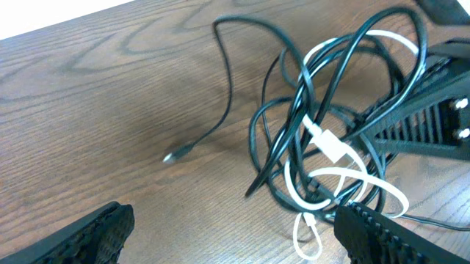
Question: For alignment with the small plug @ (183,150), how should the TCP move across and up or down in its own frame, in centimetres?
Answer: You'd move 7.7 centimetres left and 10.5 centimetres down.

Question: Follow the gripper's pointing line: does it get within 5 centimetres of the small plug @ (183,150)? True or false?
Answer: False

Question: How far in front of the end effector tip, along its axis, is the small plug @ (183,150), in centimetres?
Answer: 23.0 centimetres ahead.

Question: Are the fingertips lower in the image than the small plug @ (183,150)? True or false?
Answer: True.

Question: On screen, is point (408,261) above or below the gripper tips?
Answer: Point (408,261) appears below the gripper tips in the frame.

